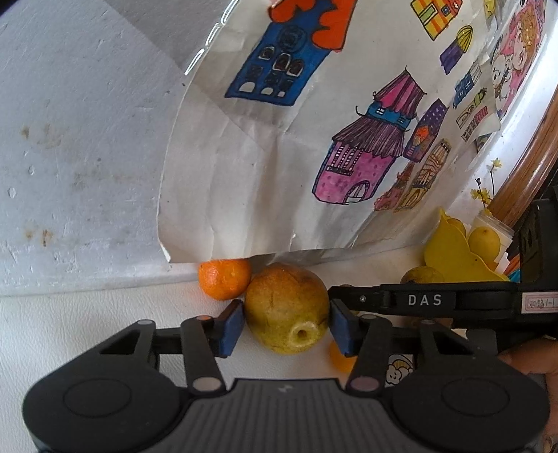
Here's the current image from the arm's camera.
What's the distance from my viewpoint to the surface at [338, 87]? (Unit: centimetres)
12.5
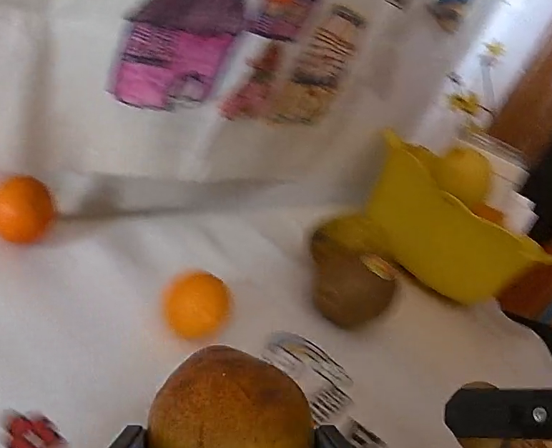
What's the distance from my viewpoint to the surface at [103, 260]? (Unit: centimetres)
26.6
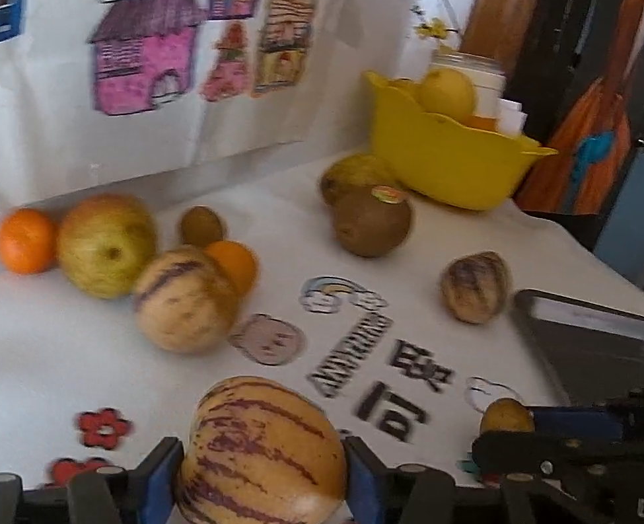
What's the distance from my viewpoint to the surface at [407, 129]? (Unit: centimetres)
46.6
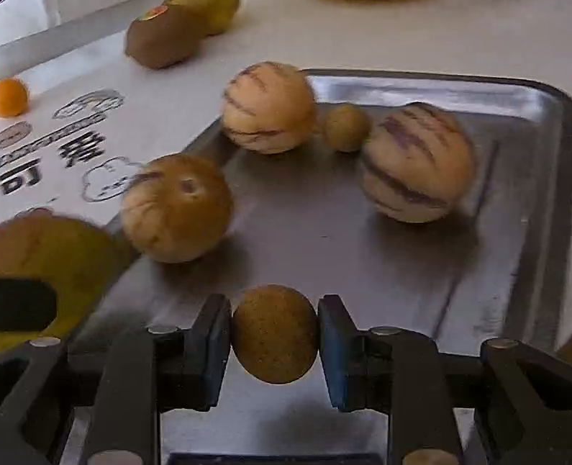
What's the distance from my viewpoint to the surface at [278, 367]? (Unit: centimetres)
13.0
